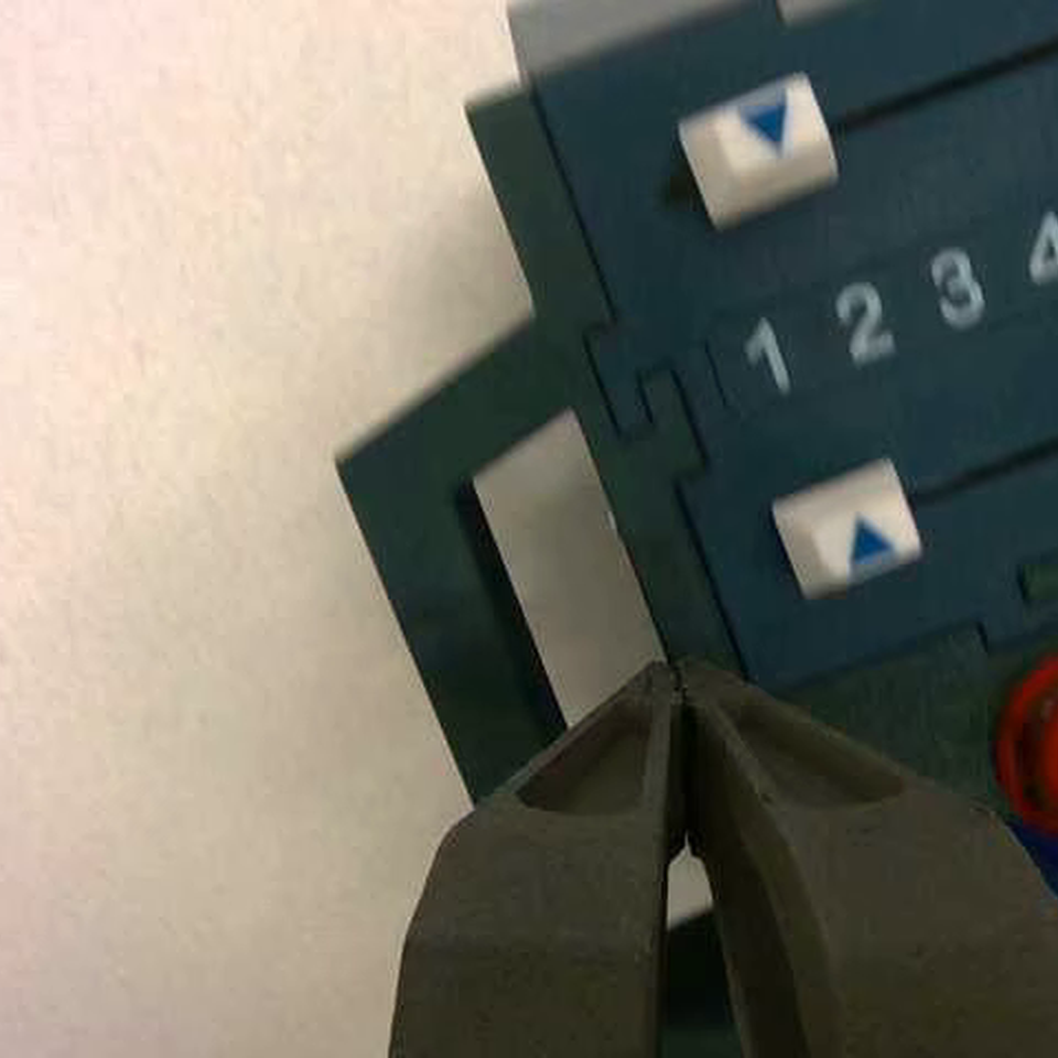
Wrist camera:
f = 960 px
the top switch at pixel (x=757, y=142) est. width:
1.8 centimeters
